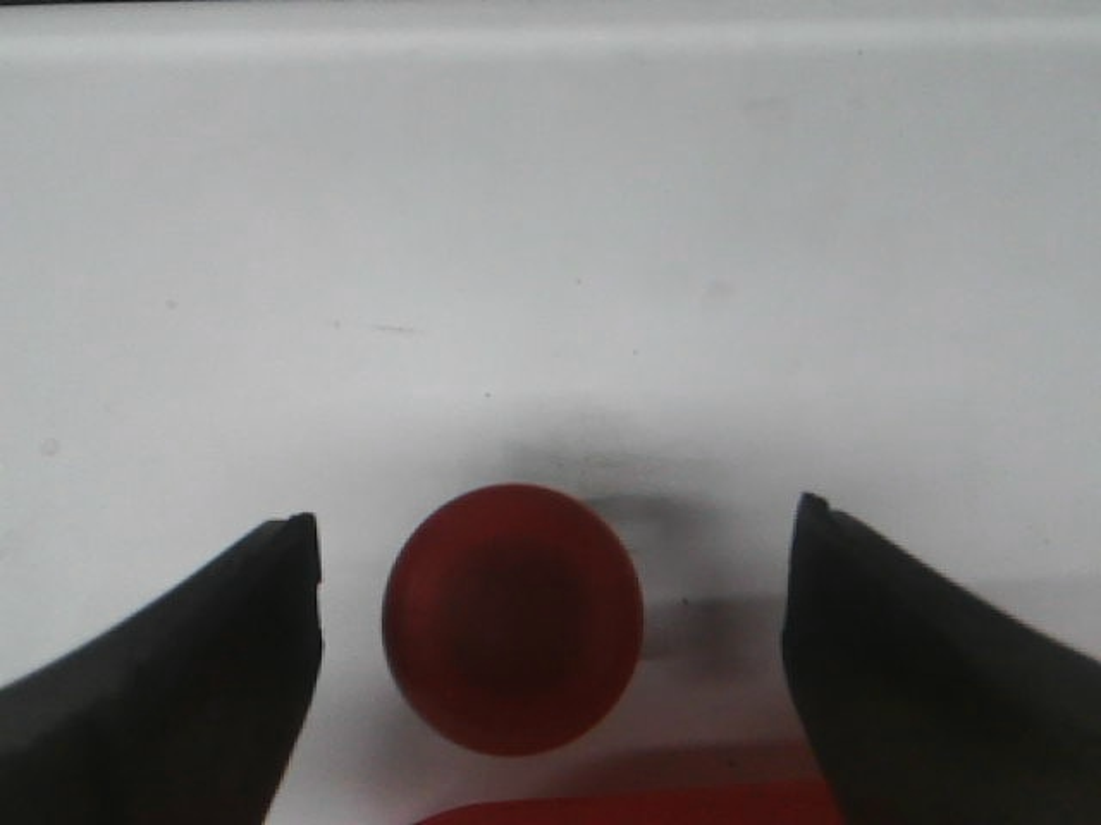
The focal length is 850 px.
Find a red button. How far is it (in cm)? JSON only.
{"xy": [513, 600], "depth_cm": 11.2}
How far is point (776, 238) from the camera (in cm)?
19.8
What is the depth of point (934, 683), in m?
0.079
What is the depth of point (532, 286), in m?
0.193
